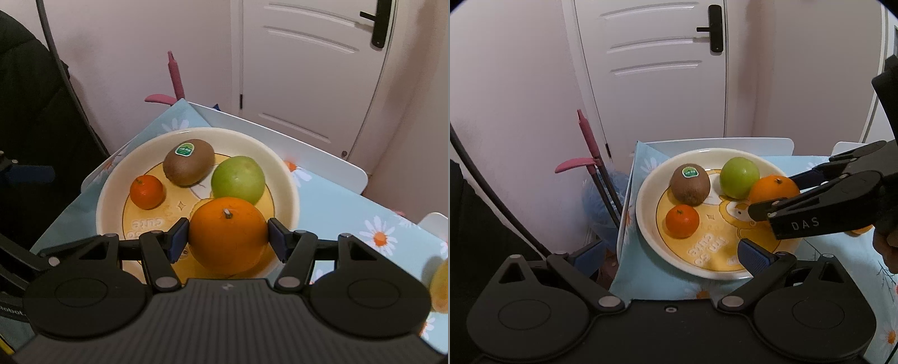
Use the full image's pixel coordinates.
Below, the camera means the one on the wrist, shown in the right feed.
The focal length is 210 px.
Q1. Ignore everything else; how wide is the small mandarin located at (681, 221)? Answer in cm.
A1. 3.7

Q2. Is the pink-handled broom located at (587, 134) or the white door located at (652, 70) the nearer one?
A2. pink-handled broom

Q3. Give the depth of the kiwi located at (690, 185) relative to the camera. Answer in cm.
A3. 24.7

